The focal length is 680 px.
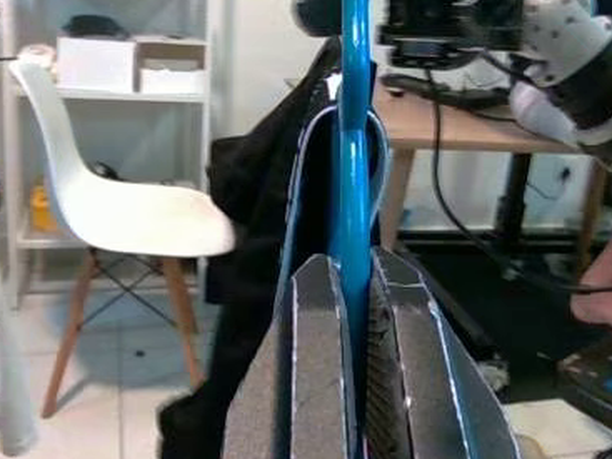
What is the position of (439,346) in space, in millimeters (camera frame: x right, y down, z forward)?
(15, 14, 81)

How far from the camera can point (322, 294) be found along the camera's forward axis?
88 millimetres

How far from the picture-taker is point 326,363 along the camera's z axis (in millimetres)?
77

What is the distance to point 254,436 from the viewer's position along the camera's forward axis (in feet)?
0.234

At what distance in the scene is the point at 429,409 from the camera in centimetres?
7.2

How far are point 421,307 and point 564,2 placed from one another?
34.8 cm

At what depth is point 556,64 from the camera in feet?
1.299

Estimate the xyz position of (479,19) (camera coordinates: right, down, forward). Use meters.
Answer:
(0.093, -0.113, 0.360)

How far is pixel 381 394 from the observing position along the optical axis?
79 millimetres

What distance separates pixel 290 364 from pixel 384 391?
11 mm

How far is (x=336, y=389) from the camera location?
0.074m

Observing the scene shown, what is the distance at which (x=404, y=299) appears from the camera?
0.290 feet

